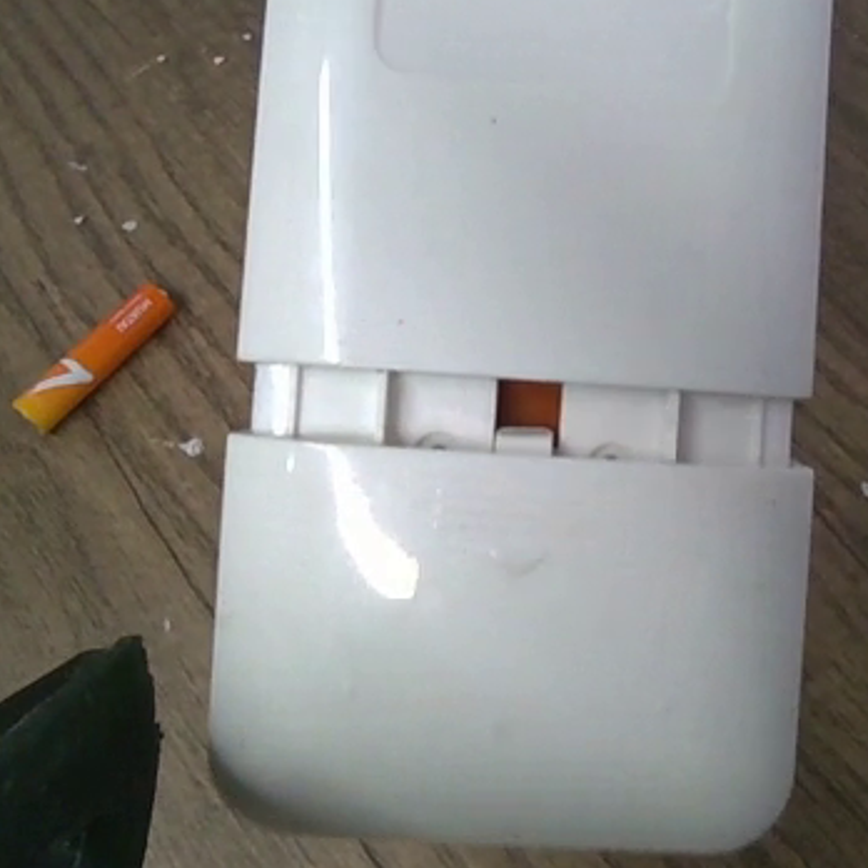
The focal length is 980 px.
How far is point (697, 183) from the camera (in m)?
0.085
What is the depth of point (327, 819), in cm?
8.4
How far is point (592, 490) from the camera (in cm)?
8.2
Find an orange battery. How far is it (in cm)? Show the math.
Pixel: (133, 323)
Edges: (27, 420), (166, 295)
Size in the image = sqrt((166 - 27)^2 + (420 - 295)^2) = 187 px
Physical size ≈ 4.3 cm
Distance from the camera = focal length * physical size / size in the image = 980 * 4.3 / 187 = 22.5 cm
